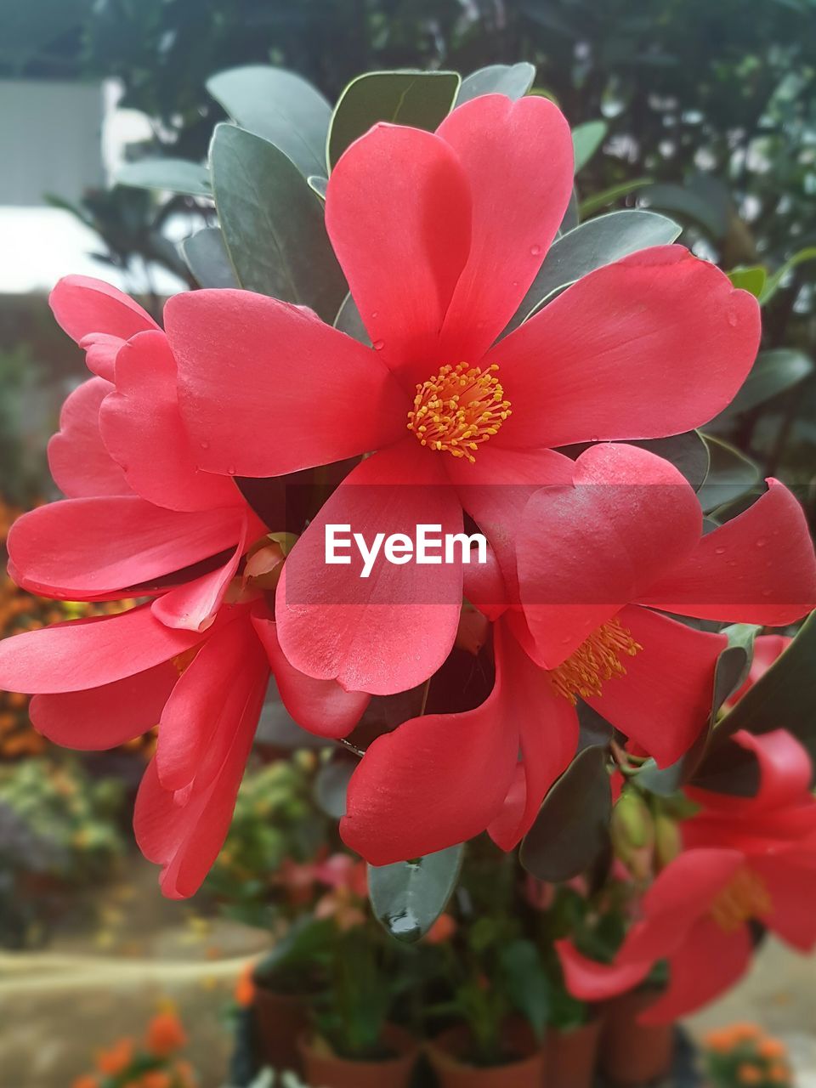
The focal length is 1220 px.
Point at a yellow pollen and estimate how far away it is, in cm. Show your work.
Pixel: (459, 409)
Opposite edges: (416, 435), (501, 383)
Span in pixels = √((501 - 416)² + (435 - 383)²) = 100 px
Physical span ≈ 1.8 cm
Depth = focal length · physical span / span in pixels = 1220 · 1.8 / 100 = 22.0 cm
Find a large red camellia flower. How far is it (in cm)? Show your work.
Pixel: (444, 373)
Opposite edges: (279, 630), (570, 143)
Span in pixels = √((570 - 279)² + (630 - 143)²) = 567 px
Physical span ≈ 9.8 cm
Depth = focal length · physical span / span in pixels = 1220 · 9.8 / 567 = 21.1 cm
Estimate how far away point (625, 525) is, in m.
0.195
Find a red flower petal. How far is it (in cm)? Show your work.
Pixel: (629, 353)
Opposite edges: (509, 399), (755, 303)
Span in pixels = √((755 - 509)² + (399 - 303)²) = 264 px
Physical span ≈ 4.6 cm
Depth = focal length · physical span / span in pixels = 1220 · 4.6 / 264 = 21.3 cm
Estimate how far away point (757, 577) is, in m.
0.219
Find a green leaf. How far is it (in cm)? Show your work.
Pixel: (273, 224)
Opposite edges: (221, 127), (325, 320)
Span in pixels = √((325 - 221)² + (320 - 127)²) = 219 px
Physical span ≈ 4.5 cm
Depth = focal length · physical span / span in pixels = 1220 · 4.5 / 219 = 25.1 cm
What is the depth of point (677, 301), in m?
0.207
